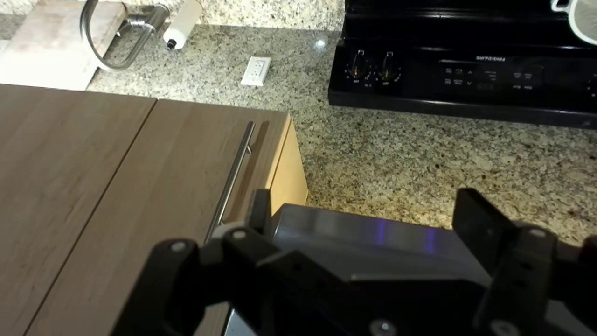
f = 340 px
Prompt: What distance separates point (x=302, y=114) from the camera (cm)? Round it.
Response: 99 cm

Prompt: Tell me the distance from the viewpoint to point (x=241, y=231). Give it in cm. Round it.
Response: 12 cm

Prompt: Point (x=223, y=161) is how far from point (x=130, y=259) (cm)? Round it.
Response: 19 cm

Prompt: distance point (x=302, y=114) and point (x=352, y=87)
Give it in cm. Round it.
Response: 16 cm

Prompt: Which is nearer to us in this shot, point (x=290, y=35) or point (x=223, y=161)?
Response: Point (x=223, y=161)

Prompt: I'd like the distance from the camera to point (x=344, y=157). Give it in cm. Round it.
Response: 90 cm

